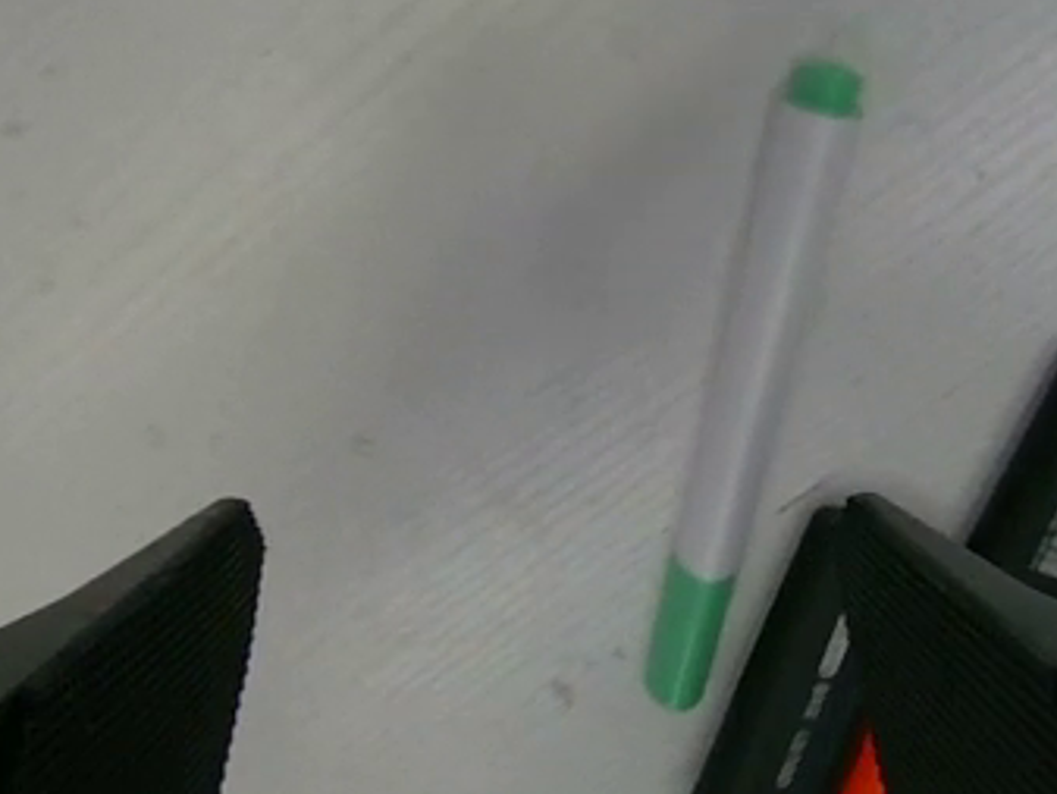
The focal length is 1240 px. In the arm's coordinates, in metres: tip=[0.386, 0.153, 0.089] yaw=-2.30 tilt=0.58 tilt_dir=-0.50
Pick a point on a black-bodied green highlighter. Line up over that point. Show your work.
Black-bodied green highlighter: pixel (763, 792)
Going straight down, the gripper lands at: (616, 328)
Gap right in the image ≈ 0.030 m
Gap up in the image ≈ -0.087 m
Image right, in the arm's axes = (cos(yaw), sin(yaw)) = (cos(-2.30), sin(-2.30)) = (-0.666, -0.746)
Image up, in the arm's axes = (-sin(yaw), cos(yaw)) = (0.746, -0.666)
Move = gap right · image right + gap up · image up = 0.030 · (-0.666, -0.746) + (-0.087) · (0.746, -0.666) = (-0.085, 0.036) m
Target = tip + move = (0.386, 0.153) + (-0.085, 0.036) = (0.301, 0.189) m
Distance to move = √((-0.085)² + 0.036²) = 0.092 m
Lined up to begin with (within 0.02 m)? 0.092 ≥ 0.02, so no
